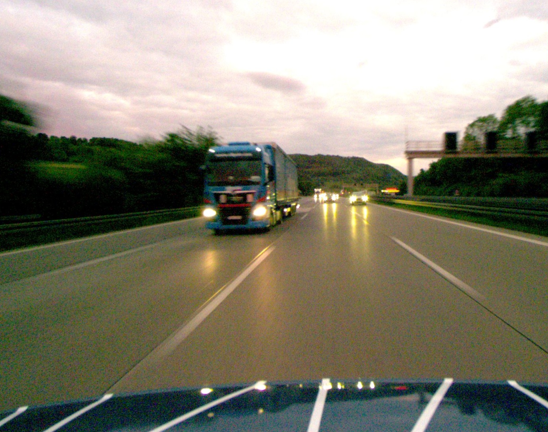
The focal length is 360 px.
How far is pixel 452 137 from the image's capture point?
114 ft

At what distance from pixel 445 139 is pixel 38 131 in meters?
33.1

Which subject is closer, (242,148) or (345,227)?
(242,148)

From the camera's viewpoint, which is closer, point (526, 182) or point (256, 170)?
point (256, 170)

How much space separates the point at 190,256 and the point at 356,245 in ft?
15.8

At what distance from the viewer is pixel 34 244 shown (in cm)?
1385

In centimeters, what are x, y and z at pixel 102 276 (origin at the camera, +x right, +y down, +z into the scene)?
(-357, 127, 850)

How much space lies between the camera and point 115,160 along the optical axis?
2904cm

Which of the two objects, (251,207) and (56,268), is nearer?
(56,268)

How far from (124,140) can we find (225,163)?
62.1 feet

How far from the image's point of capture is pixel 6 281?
8.52 metres

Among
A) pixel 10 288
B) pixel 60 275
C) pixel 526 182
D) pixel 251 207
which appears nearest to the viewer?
pixel 10 288

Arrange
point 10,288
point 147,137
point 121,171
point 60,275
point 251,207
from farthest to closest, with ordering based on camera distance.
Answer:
point 147,137, point 121,171, point 251,207, point 60,275, point 10,288

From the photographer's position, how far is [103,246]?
538 inches

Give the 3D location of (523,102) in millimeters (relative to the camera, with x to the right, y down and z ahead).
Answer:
(50814, -23102, 66262)

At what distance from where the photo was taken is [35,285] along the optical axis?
801cm

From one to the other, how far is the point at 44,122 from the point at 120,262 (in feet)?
41.2

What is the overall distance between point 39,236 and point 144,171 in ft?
50.2

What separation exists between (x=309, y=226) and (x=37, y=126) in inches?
544

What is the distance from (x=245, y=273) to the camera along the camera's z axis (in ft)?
26.1

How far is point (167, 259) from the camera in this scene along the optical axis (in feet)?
33.5

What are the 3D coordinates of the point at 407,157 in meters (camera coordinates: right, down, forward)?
(14.32, -6.21, 36.78)

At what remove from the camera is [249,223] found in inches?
566
